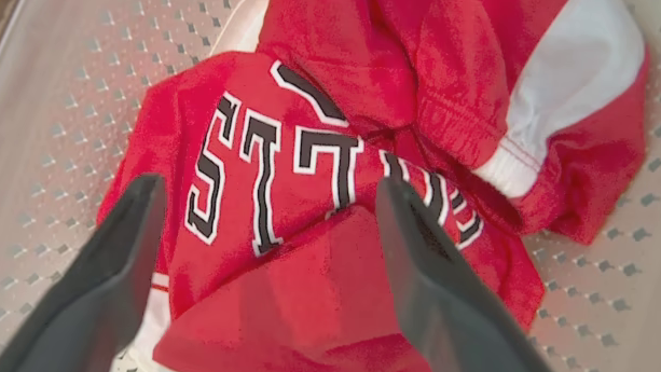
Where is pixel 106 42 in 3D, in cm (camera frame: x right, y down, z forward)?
(-8.8, -5.7, 19.8)

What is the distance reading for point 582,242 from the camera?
0.232 m

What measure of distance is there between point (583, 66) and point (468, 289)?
0.159 metres

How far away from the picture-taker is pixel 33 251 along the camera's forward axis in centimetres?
19.8

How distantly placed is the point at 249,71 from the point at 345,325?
0.115 metres

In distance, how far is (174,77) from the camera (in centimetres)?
24.4

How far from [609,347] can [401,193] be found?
5.48 inches

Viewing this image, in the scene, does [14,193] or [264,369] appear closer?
[14,193]

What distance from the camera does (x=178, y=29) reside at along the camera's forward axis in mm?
238

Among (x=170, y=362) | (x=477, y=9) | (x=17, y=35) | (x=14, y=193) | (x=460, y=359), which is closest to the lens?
(x=460, y=359)

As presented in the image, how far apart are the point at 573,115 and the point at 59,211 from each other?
0.207m

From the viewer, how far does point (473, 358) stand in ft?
0.242

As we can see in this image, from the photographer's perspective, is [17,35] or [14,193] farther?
[14,193]

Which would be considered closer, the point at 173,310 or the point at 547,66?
the point at 547,66

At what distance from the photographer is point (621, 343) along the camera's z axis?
0.639 feet

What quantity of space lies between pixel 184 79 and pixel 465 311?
19.6 centimetres

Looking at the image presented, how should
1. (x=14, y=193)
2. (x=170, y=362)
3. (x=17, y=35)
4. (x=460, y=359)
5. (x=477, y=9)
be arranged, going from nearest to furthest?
(x=460, y=359)
(x=17, y=35)
(x=14, y=193)
(x=477, y=9)
(x=170, y=362)

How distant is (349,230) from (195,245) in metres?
0.072

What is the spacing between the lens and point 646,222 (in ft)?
0.669

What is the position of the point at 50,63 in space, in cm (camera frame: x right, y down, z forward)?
(-9.9, -4.4, 17.5)

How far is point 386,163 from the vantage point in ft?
0.701

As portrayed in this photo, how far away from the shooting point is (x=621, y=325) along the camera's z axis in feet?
0.651

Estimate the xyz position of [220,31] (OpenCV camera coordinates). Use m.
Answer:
(-0.057, -0.081, 0.270)
